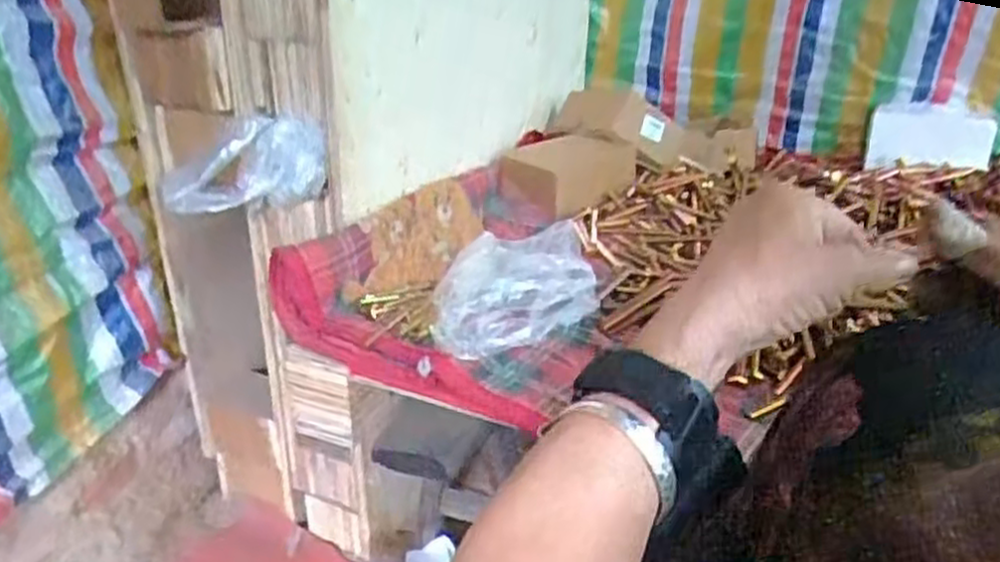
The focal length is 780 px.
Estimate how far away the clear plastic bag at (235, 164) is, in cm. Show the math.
Edges: (163, 178), (327, 162)
Physical size ≈ 18.2 cm
Size in pixels = √((327 - 163)² + (178 - 162)²) = 165 px
Distance = focal length × physical size / size in pixels = 780 × 18.2 / 165 = 86.0 cm
